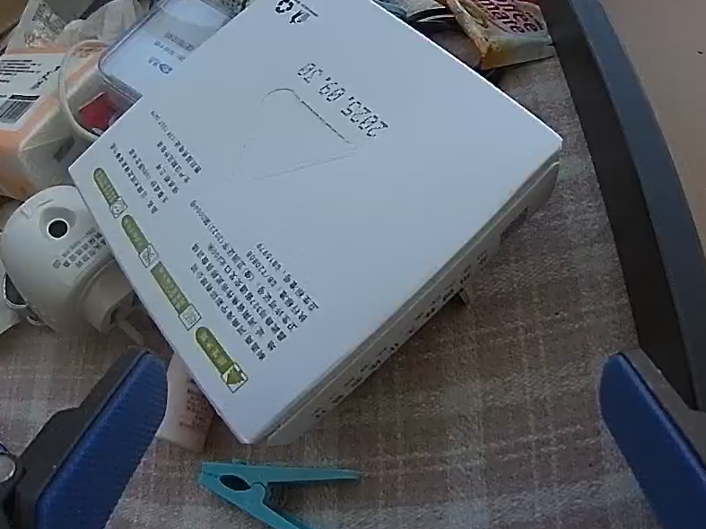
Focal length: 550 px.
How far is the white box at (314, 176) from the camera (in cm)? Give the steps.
Real span ~ 12.0 cm
Endpoints: (157, 326), (447, 51)
Span in the image = sqrt((447 - 157)**2 + (326 - 51)**2) = 400 px
Distance from the camera = focal length * real span / span in the image = 550 * 12.0 / 400 = 16.5 cm
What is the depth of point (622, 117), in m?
0.153
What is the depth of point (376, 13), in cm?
17.7
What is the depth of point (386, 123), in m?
0.160
